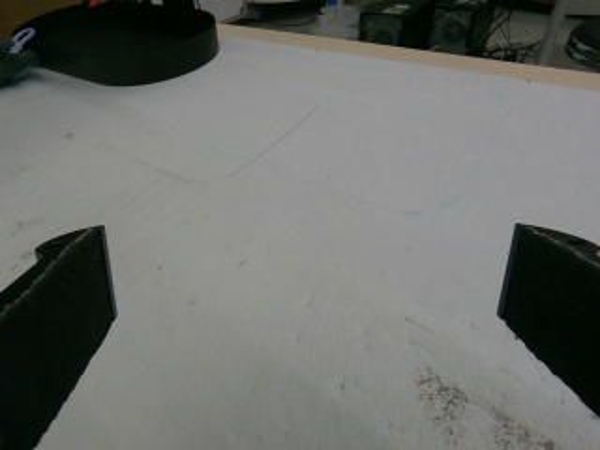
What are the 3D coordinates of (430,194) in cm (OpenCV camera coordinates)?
(7.5, -1.8, 24.5)

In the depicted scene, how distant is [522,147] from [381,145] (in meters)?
0.088

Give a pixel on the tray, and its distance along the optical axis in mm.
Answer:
(126,44), 497 mm

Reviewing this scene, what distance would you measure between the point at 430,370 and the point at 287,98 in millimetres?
257

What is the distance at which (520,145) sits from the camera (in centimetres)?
27.7

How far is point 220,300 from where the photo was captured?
0.193 m

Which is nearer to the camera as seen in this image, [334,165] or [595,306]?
[595,306]

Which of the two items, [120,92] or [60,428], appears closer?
[60,428]

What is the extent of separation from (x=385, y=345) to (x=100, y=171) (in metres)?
0.229

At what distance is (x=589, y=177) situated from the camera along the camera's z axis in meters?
0.250

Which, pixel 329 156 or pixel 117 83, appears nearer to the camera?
pixel 329 156

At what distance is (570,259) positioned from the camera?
0.272 feet

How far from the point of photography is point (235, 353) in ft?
0.563

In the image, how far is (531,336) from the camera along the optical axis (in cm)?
9.4

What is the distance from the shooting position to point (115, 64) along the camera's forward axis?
15.11 inches

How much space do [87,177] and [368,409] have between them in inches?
9.45

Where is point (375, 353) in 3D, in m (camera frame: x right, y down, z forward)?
(0.031, 0.053, 0.170)

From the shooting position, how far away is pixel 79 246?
0.074 meters
